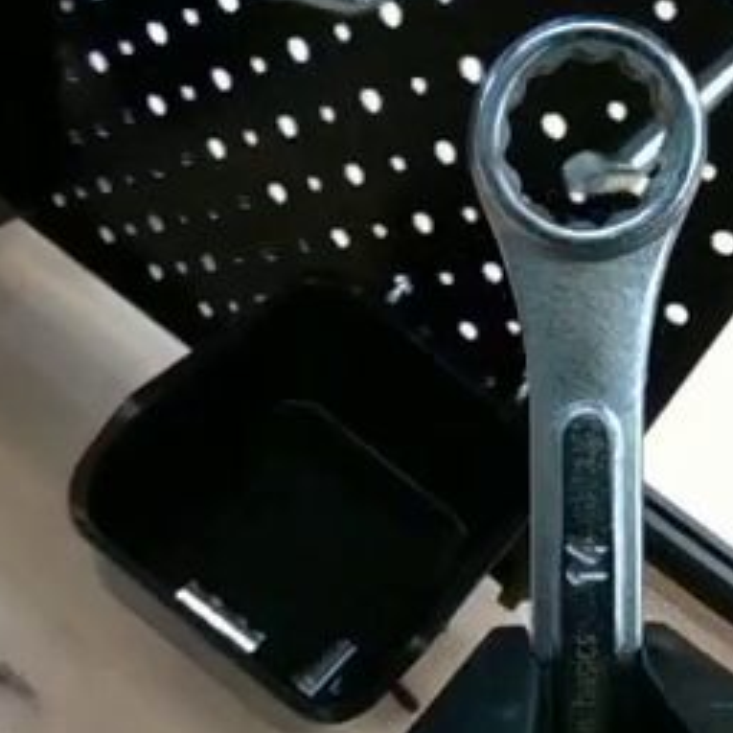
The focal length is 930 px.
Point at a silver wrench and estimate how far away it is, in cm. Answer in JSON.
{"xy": [584, 271], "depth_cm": 9.3}
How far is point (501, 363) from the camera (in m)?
0.289
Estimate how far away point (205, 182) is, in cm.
31.0
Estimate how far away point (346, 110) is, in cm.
25.9
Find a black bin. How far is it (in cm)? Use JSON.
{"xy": [297, 484], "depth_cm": 31.5}
